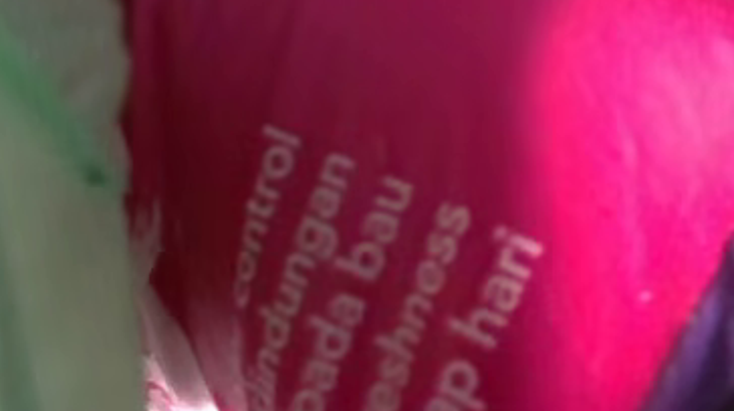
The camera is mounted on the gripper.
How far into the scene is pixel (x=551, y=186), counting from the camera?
Close to 59 millimeters.
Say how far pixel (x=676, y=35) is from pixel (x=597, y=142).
About 12 millimeters apart.
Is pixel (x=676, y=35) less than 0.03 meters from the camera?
no
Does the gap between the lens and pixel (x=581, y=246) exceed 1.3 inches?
yes
